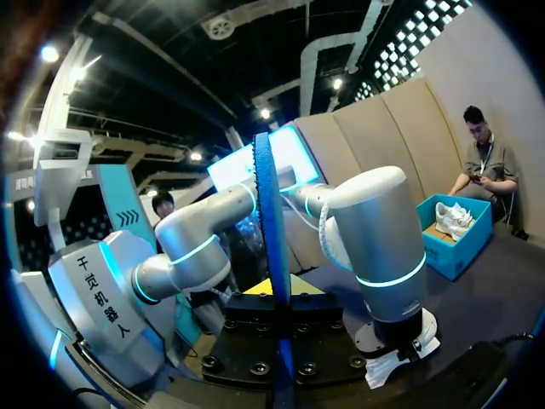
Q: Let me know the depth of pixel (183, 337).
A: 163 centimetres
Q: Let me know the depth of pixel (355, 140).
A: 214 centimetres
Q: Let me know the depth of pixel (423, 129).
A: 176 centimetres
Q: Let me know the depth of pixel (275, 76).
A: 363 centimetres
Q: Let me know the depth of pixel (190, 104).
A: 324 centimetres
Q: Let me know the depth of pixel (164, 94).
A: 247 centimetres
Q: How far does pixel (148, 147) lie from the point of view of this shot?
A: 344 centimetres
